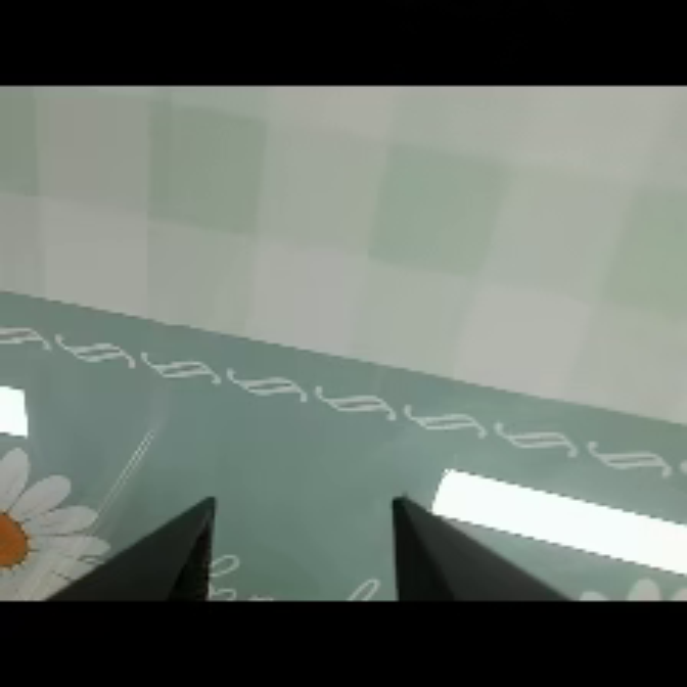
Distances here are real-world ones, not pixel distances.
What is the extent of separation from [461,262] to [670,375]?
0.292 ft

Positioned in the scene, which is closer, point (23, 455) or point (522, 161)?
point (522, 161)

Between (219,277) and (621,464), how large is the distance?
175 millimetres

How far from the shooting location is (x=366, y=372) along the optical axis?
278 millimetres

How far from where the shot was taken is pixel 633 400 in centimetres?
26.7

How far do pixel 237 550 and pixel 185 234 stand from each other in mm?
153

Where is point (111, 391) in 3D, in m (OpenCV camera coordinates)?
(-0.079, 0.004, 0.301)

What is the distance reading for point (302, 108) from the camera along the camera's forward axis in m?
0.233

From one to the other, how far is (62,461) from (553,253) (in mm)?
227

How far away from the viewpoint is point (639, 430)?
0.894 feet

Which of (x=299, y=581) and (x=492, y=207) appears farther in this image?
(x=299, y=581)

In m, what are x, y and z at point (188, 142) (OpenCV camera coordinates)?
(-0.038, -0.083, 0.244)

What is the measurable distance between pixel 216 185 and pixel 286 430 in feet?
0.344

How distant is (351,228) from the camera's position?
0.250 meters

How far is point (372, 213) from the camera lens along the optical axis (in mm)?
246

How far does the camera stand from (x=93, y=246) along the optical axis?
0.884ft

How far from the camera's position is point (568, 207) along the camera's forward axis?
0.235m

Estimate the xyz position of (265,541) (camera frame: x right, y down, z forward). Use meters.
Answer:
(-0.015, 0.074, 0.328)

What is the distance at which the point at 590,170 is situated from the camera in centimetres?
22.9

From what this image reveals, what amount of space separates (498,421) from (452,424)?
1.8 centimetres
